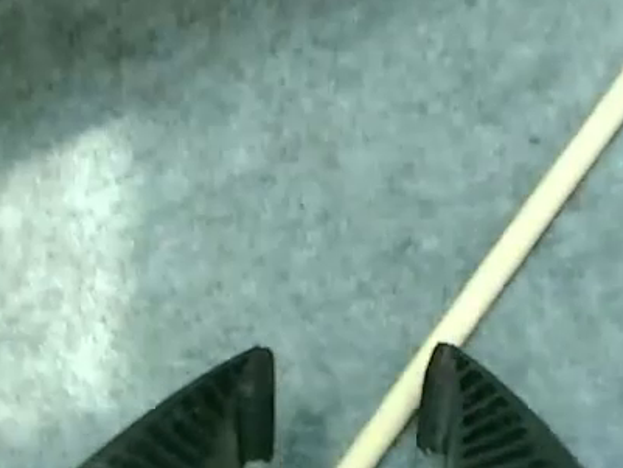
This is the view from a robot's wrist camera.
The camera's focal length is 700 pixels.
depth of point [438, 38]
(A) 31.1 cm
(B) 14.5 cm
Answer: B
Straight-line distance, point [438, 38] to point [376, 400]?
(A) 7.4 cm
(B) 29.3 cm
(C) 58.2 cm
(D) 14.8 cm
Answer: A
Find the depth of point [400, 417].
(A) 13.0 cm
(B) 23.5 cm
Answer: A
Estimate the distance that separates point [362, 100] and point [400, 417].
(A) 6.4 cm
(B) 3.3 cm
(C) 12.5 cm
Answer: A
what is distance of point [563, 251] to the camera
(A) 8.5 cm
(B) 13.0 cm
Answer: B
